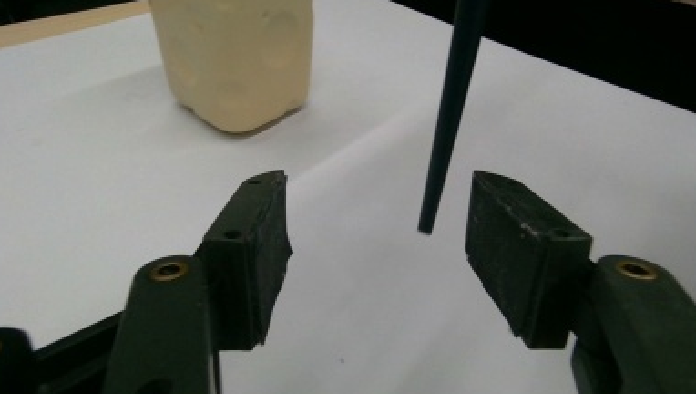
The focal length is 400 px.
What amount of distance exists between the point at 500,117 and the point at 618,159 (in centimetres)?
9.4

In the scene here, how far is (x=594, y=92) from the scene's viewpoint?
381mm

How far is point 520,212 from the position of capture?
8.7 cm

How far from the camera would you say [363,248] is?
0.698ft

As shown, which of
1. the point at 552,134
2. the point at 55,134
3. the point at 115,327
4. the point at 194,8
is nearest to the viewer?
the point at 115,327

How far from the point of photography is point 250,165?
253 millimetres

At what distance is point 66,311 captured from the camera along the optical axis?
171mm

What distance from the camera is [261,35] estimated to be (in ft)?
0.754

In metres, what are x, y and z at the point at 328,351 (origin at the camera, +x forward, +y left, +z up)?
(0.170, 0.008, -0.067)

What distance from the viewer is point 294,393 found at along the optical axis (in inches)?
6.15

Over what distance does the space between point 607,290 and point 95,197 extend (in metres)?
0.239

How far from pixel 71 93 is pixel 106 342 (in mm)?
289

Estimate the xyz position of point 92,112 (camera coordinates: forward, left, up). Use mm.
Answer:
(275, 177, 59)

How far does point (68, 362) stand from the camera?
0.210 feet

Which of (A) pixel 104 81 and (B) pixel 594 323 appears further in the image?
(A) pixel 104 81

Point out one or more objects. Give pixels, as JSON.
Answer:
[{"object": "dark handle", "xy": [450, 112]}]

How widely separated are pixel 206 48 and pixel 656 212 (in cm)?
30.4

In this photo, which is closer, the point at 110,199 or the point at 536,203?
the point at 536,203
